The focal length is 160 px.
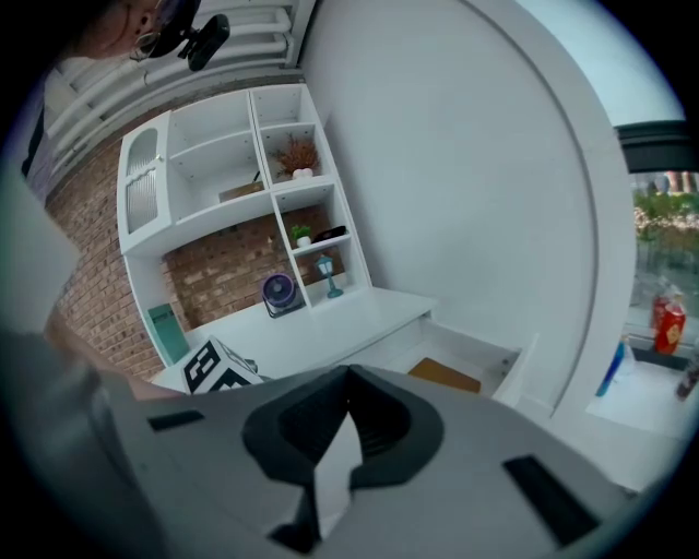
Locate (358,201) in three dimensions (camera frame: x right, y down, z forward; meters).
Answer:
(0.038, -0.413, 0.800)

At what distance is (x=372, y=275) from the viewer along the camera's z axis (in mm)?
942

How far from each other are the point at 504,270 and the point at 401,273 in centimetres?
42.2

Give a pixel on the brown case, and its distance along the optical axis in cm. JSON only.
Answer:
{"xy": [443, 376], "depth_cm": 29.9}

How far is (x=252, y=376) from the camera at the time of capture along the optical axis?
0.503 ft

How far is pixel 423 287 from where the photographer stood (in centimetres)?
64.1

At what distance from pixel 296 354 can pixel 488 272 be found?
56.6 centimetres

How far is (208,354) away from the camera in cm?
14.1

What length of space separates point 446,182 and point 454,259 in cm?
23.8

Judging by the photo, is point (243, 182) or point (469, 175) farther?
point (243, 182)

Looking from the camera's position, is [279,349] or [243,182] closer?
[279,349]

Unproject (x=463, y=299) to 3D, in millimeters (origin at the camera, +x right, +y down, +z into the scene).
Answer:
(378, 62, 493)

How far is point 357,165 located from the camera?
2.287 ft

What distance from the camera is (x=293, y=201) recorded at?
0.688m

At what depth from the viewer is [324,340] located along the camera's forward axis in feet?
1.331

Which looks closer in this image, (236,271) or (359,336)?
(359,336)

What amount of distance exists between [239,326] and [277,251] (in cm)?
45.0

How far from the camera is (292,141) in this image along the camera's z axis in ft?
1.959
